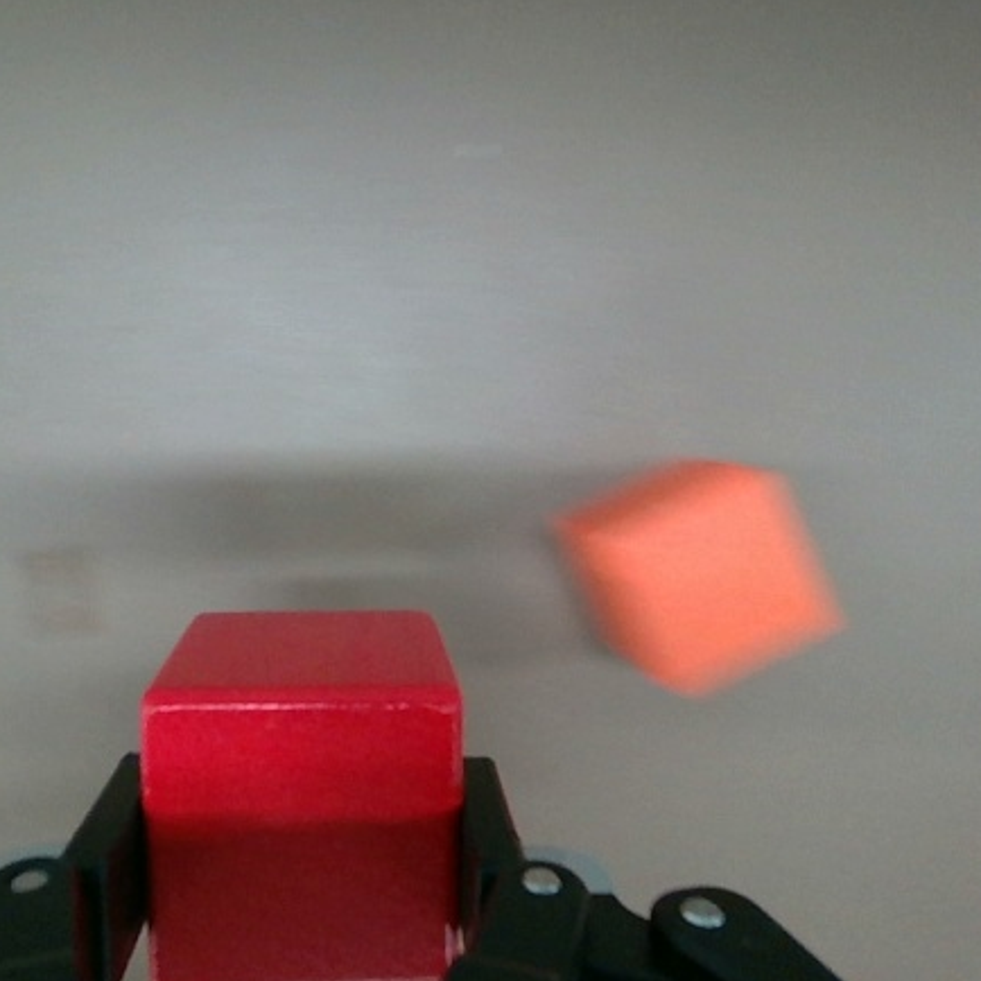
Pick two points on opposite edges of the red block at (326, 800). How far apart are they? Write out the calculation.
Real size ≈ 4.9 cm
Edges: (143, 803), (462, 798)
Size in the image = sqrt((462 - 143)^2 + (803 - 798)^2) = 319 px
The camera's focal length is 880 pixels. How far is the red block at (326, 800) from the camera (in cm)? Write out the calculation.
Depth = focal length * real size / size in the image = 880 * 4.9 / 319 = 13.5 cm
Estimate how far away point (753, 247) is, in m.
0.274
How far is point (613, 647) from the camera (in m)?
0.283
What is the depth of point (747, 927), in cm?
10.3
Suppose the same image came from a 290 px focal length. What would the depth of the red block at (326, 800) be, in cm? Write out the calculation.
Depth = focal length * real size / size in the image = 290 * 4.9 / 319 = 4.5 cm
